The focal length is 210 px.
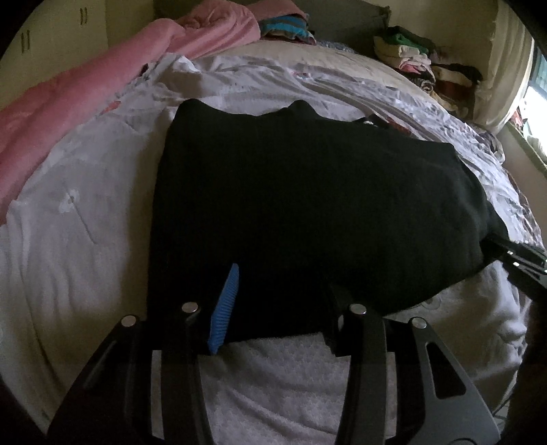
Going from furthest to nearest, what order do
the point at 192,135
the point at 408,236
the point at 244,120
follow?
1. the point at 244,120
2. the point at 192,135
3. the point at 408,236

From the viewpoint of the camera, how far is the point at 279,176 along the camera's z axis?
5.85 inches

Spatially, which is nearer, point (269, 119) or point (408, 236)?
point (408, 236)

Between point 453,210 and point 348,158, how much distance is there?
136 mm

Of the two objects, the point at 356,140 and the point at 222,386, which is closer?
the point at 222,386

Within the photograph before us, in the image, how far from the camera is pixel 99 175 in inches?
6.71

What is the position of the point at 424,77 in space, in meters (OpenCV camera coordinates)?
(1.156, -1.075, 1.023)

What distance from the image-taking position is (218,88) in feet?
0.939

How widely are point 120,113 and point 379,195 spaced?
1.353ft

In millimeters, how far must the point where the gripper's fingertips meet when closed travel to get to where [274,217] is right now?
35

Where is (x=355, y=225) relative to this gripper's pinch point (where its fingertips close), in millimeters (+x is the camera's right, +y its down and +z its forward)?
(57, -30, 6)

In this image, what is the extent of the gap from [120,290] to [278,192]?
5.10 inches

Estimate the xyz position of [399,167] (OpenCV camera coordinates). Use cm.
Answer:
(13.0, -5.2, 18.4)

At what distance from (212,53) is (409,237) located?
2.998ft

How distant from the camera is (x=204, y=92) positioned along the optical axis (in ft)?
0.912

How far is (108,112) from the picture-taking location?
0.282 m

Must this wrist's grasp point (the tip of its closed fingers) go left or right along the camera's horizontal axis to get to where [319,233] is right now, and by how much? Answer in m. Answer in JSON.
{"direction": "right", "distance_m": 0.029}

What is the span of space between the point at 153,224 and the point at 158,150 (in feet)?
0.344

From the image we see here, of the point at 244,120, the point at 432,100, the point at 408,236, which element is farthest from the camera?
the point at 432,100

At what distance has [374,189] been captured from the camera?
0.158 m

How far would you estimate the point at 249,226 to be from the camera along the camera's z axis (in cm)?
12.9

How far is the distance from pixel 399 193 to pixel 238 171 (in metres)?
0.139

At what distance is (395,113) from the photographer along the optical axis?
35.5cm

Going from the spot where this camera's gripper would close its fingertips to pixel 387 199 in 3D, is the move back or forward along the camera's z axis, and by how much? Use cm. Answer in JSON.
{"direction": "forward", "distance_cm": 2.5}

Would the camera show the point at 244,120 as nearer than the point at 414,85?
Yes

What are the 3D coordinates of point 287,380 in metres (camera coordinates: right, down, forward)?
(0.008, 0.088, 0.089)

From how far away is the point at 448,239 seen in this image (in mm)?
145
